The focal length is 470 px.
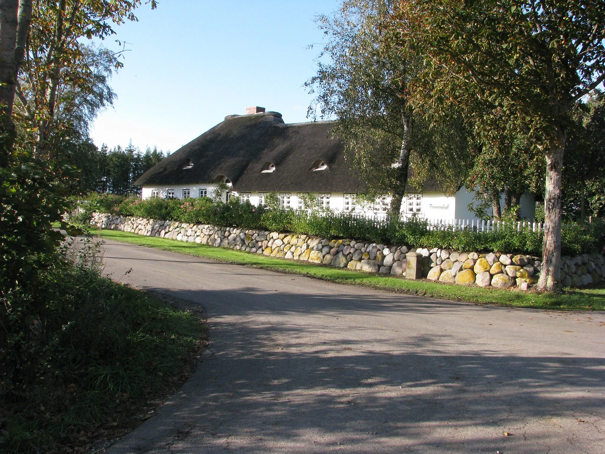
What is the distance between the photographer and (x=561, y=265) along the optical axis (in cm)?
1352

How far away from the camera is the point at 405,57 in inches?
546

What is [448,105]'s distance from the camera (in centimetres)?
1252

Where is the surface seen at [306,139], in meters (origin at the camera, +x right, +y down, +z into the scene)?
(0.31, -6.32, 33.81)

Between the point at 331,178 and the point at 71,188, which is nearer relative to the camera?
the point at 71,188

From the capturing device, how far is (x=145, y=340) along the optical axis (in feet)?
20.9

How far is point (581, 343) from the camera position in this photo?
756cm

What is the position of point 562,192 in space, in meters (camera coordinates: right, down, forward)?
(14.73, -1.96, 26.50)

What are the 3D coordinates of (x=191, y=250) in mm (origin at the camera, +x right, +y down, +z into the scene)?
(-4870, 1028, 20516)

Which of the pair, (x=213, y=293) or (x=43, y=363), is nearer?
(x=43, y=363)

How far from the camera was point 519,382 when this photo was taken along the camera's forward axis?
554cm

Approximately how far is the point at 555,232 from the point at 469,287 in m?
2.61

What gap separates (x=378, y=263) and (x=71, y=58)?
10530 mm

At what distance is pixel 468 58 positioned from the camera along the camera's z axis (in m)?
11.6

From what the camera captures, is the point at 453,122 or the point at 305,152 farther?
the point at 305,152

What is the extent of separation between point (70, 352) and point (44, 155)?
278cm

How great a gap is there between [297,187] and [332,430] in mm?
26348

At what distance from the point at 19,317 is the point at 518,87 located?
11.3 m

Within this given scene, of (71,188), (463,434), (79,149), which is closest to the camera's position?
(463,434)

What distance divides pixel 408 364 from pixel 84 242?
19.5ft

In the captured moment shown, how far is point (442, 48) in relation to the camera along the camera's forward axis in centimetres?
1148

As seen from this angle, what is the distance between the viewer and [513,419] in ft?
14.8

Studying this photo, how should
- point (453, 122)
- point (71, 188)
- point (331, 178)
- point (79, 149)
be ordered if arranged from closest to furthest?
1. point (71, 188)
2. point (79, 149)
3. point (453, 122)
4. point (331, 178)
